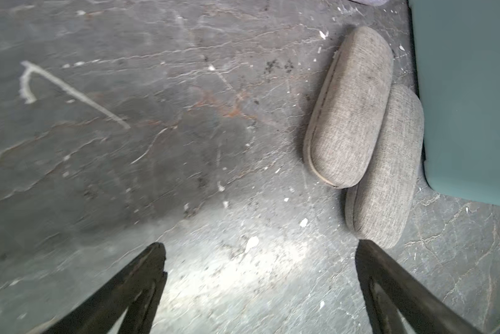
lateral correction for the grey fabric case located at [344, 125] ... 2.8 inches right
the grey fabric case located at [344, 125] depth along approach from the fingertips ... 3.9 inches
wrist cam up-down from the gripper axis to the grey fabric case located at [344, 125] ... 0.7 inches up
